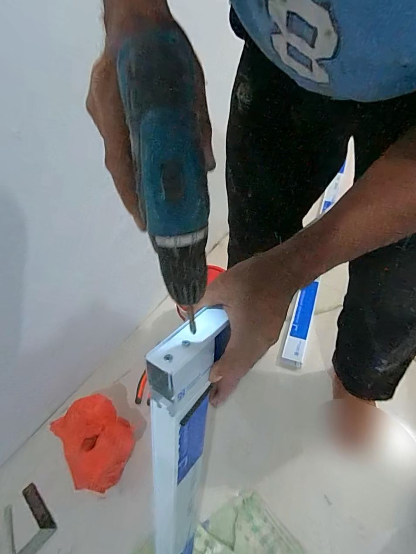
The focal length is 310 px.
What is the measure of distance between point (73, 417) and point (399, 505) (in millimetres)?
779

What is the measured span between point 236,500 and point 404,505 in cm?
37.4

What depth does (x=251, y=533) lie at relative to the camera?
2.173 feet

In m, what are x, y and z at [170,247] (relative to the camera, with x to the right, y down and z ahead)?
(-0.027, -0.022, 0.227)

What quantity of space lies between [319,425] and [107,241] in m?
0.74

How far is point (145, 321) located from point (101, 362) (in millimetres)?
188

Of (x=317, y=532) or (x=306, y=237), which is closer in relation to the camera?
(x=306, y=237)

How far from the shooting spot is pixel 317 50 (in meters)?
0.22

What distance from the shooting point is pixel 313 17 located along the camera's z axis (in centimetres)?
19.5

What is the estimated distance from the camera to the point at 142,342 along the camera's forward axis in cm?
104.5

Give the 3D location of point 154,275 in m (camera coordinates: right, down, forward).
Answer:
(-0.171, -0.003, 1.000)

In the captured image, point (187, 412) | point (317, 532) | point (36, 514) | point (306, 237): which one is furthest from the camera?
point (36, 514)

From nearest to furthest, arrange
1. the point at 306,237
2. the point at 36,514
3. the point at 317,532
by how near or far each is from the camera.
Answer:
the point at 306,237
the point at 317,532
the point at 36,514

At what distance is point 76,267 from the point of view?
78.8cm

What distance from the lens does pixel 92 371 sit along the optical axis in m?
0.96

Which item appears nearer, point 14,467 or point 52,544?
point 52,544

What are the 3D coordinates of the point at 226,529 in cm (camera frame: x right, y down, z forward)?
(3.9, 54.1, 66.9)

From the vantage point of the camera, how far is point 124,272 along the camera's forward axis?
921 millimetres

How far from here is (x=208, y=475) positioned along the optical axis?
2.428 feet

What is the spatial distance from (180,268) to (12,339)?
65.7cm

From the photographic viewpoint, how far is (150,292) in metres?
1.01

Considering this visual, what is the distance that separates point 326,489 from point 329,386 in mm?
240

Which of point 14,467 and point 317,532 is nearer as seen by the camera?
point 317,532
